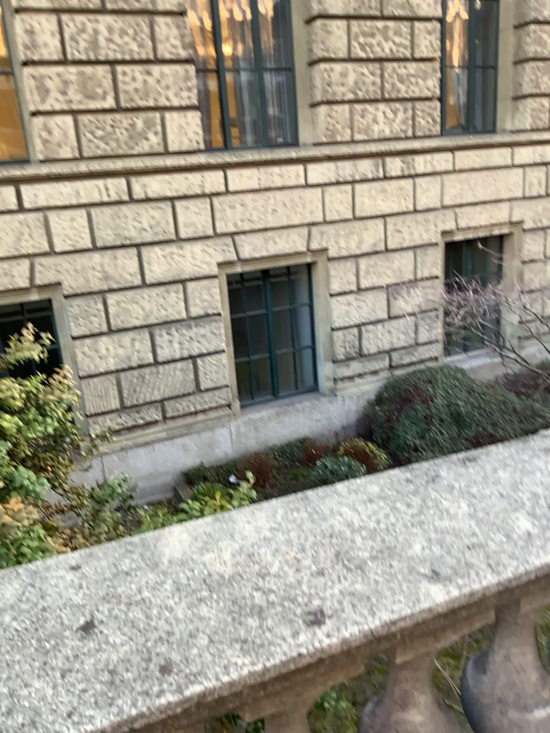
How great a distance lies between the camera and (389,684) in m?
1.12

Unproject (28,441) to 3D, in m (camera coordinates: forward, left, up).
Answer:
(2.06, 0.83, -0.28)

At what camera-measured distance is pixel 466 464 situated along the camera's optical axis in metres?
1.13

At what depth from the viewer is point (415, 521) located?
3.15ft

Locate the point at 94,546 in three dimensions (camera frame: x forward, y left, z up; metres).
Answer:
(0.98, 0.29, -0.31)

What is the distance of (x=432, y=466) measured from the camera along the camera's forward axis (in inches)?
44.3

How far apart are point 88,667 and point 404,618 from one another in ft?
1.28

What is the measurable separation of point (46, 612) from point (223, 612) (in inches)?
9.0

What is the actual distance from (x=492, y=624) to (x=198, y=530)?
2.12 ft

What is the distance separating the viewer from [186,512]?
1.43m

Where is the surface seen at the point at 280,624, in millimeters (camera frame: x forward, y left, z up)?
(763, -9, -336)

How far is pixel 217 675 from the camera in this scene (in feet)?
2.30

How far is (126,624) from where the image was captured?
0.76 meters

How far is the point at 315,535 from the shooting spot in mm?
925

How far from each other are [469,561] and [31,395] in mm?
1563

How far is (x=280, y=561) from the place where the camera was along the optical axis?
2.85ft

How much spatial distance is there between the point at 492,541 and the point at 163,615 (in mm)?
496
